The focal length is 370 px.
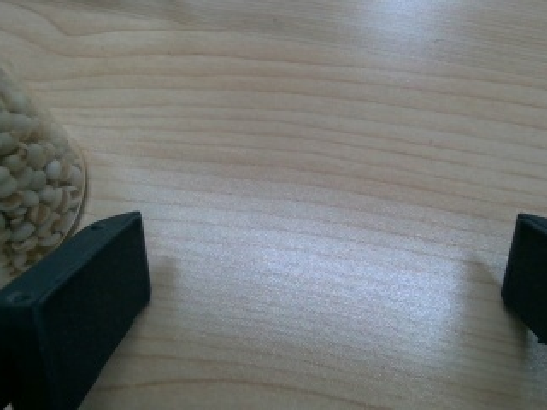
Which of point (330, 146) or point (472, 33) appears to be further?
point (472, 33)

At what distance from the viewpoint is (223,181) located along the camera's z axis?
0.11 m

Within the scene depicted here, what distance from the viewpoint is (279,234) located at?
106 mm

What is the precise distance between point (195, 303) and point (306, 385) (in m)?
0.04

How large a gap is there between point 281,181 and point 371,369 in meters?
0.06

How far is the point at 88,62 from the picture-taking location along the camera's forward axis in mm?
140

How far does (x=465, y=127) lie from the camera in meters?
0.12

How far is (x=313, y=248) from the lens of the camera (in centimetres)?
10.3

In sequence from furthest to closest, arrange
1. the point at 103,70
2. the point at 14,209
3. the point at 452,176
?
1. the point at 103,70
2. the point at 452,176
3. the point at 14,209

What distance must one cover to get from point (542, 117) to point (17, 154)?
15.3 centimetres

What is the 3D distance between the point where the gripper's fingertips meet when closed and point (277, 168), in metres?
0.02

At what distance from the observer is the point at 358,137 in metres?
0.12

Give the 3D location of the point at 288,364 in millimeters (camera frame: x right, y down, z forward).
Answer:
(4, 39, 90)

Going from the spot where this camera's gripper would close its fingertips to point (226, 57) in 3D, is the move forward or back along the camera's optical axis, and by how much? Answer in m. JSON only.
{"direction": "forward", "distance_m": 0.026}

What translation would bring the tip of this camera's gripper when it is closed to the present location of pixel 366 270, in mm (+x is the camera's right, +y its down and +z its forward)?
(11, 11, -12)

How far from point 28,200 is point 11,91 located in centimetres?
2.5

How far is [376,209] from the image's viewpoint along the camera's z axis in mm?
108

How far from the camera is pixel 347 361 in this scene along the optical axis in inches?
3.54

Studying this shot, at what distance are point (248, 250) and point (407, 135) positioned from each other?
0.06 metres

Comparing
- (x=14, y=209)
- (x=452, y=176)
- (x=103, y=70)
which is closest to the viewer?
(x=14, y=209)

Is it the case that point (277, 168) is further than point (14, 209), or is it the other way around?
point (277, 168)

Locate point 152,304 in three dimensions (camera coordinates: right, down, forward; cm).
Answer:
(-3.1, 2.6, 9.8)

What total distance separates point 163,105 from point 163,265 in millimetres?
57

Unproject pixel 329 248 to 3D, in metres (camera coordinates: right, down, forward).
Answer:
(0.016, 0.012, 0.103)

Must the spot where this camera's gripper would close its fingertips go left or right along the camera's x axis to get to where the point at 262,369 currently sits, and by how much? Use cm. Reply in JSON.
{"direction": "left", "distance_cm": 1.7}

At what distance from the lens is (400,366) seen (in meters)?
0.09

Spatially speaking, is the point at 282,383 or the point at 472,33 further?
the point at 472,33
